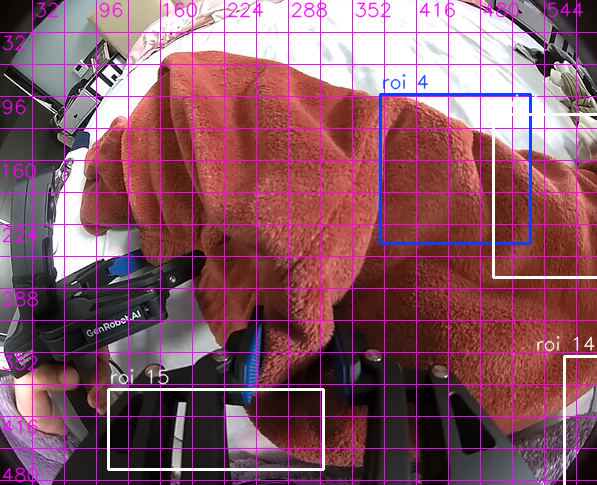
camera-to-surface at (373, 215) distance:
10.3cm
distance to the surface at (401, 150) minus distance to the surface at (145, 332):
-10.6cm
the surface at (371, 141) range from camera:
9.9cm
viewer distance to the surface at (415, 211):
10.1cm
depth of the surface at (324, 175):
9.8cm
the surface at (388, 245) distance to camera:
10.8cm
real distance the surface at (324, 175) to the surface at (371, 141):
3.2cm
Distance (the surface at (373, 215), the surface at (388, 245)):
1.7cm
